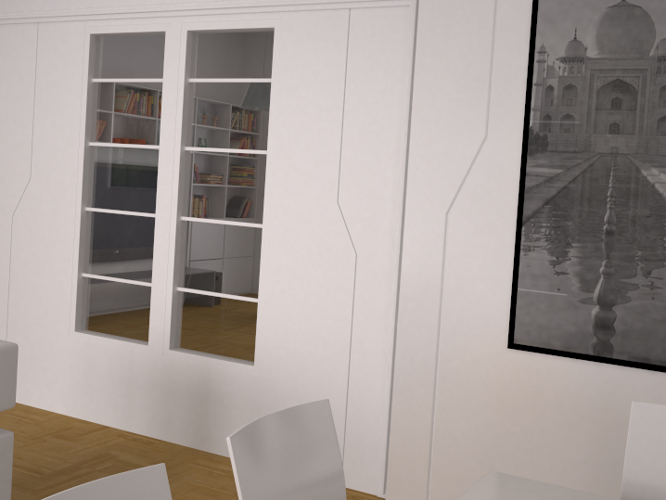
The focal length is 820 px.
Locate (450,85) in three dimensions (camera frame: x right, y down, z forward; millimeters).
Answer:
(540, -755, 3734)

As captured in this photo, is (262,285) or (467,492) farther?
(262,285)

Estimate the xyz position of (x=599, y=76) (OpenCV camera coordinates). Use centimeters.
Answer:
(112, -73, 338)

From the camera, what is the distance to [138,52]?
4.95 metres

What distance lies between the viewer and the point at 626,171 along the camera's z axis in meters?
3.34

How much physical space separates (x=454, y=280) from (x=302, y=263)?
942mm

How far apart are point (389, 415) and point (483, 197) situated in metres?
1.21

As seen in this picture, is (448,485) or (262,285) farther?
(262,285)

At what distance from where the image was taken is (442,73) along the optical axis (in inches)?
148

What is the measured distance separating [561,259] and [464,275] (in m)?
0.46

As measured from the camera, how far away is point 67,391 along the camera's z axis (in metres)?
5.28

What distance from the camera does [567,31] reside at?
11.3 feet

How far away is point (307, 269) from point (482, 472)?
53.8 inches

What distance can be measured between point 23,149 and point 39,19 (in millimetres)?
838

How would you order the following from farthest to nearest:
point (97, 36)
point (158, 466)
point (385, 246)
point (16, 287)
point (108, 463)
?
point (16, 287)
point (97, 36)
point (108, 463)
point (385, 246)
point (158, 466)

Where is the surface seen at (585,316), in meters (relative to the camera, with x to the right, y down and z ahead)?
(1.07, 0.28, 3.45)

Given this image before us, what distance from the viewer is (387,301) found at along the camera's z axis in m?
4.12

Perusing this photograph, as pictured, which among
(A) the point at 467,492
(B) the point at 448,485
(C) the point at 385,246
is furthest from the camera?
(C) the point at 385,246

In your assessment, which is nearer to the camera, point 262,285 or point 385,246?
point 385,246

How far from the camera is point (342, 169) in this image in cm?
423

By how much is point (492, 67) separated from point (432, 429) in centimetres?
169

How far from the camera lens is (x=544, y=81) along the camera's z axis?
11.5ft

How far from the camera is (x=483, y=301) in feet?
12.1
